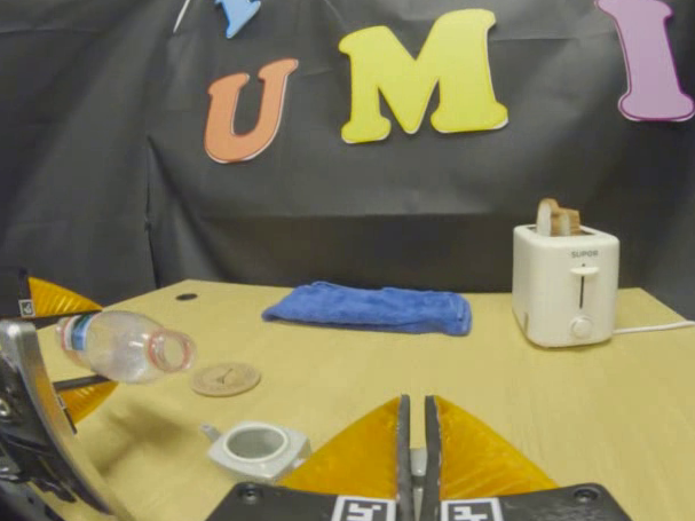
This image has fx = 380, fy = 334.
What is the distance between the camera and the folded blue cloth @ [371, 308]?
About 24.5 in.
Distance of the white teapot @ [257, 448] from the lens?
About 9.3 in.
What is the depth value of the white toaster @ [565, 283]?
About 15.3 in.
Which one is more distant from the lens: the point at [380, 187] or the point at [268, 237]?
The point at [268, 237].
